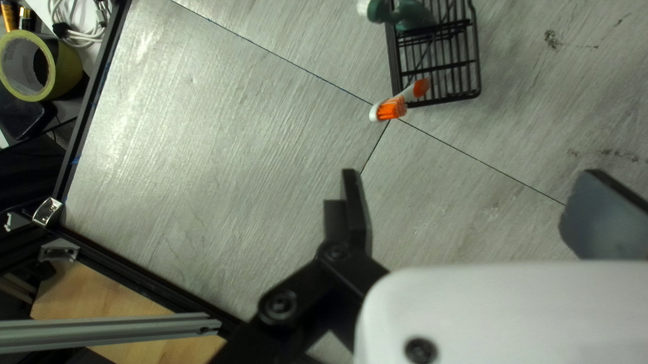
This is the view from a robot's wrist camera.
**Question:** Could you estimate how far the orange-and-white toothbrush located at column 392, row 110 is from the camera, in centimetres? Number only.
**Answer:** 23.4

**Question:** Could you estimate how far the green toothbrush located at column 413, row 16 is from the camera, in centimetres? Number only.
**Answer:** 26.9

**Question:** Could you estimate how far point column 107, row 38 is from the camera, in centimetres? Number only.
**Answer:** 40.5

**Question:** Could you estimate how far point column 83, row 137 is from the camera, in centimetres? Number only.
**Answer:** 43.6

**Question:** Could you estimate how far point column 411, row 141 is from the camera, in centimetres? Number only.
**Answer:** 38.6

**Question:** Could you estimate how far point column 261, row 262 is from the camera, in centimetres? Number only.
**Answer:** 43.7

